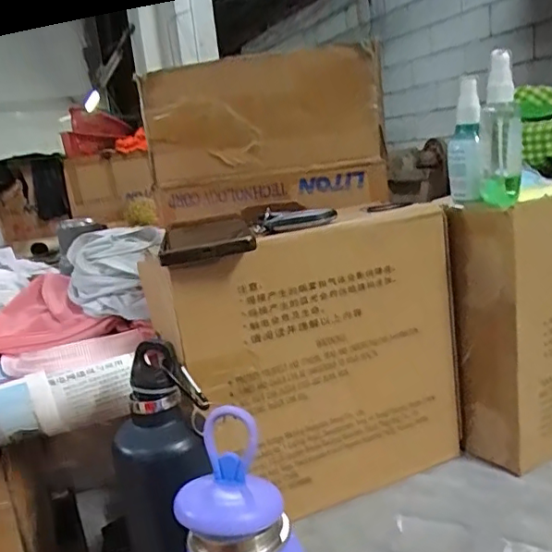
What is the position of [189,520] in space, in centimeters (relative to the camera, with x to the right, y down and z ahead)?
(-4.7, 13.3, 30.7)

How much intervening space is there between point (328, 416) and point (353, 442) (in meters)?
0.04

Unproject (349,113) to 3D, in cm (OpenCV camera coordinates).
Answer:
(9.6, -21.4, 73.8)

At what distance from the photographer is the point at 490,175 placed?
21.51 inches

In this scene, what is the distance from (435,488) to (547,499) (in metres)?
0.10

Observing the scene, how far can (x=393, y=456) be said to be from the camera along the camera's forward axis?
0.58m

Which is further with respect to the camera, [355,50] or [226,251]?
[355,50]

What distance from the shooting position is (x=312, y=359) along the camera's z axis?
1.744 feet

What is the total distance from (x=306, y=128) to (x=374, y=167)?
105 mm

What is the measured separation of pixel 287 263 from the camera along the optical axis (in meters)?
0.50

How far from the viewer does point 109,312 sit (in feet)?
2.04

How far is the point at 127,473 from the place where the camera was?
1.474 feet

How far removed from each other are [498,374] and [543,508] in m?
0.13

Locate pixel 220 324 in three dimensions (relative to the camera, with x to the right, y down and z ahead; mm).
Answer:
(-48, 42, 490)

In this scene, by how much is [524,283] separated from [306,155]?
0.35 meters

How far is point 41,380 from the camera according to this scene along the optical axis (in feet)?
1.46

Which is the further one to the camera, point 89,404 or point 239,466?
point 89,404

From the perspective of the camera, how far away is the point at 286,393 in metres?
0.53

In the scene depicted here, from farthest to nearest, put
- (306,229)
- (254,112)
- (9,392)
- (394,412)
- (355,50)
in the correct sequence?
(254,112)
(355,50)
(394,412)
(306,229)
(9,392)

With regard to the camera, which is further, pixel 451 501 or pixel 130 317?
pixel 130 317

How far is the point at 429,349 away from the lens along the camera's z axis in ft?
1.92

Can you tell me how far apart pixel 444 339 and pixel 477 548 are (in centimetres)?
19.9

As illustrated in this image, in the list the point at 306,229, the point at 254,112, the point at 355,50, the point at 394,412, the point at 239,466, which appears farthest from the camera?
the point at 254,112
